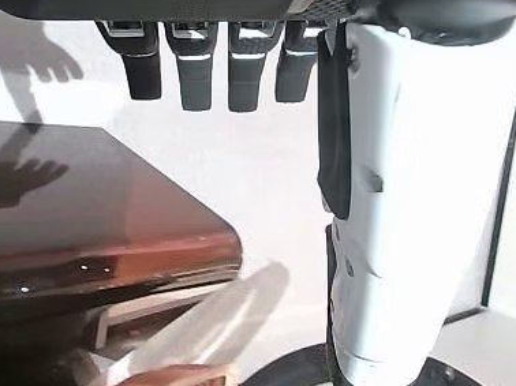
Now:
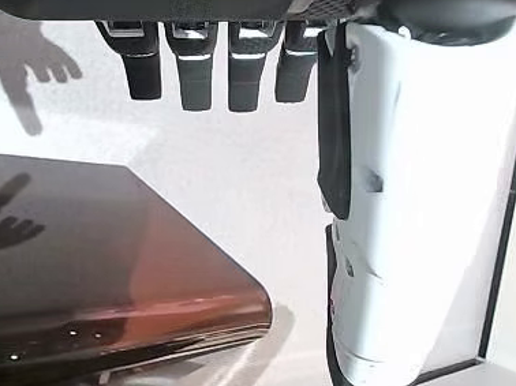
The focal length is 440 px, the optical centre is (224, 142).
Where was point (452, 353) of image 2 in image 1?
[454, 305]
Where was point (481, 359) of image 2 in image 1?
[483, 307]
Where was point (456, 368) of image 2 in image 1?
[457, 318]
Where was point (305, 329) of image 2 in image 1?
[300, 286]
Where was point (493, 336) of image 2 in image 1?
[494, 285]
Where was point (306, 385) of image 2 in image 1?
[305, 339]
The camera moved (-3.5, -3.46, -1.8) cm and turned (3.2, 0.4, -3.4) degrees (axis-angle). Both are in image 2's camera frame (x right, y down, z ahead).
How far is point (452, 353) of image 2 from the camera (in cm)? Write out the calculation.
Same point in image 1: (454, 305)
Lens distortion: small
Without the rotation = (454, 305) rotated by (-3.2, -0.4, 3.4) degrees = (444, 347)
Shift in x = 444 - 452 = -8 px, too small to triangulate
Estimated depth ≈ 142.6 cm
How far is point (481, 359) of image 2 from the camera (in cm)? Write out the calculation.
Same point in image 1: (483, 307)
Lens distortion: small
Without the rotation = (483, 307) rotated by (-3.2, -0.4, 3.4) degrees = (474, 350)
Shift in y = 350 - 359 = -9 px, too small to triangulate
Estimated depth ≈ 152.3 cm
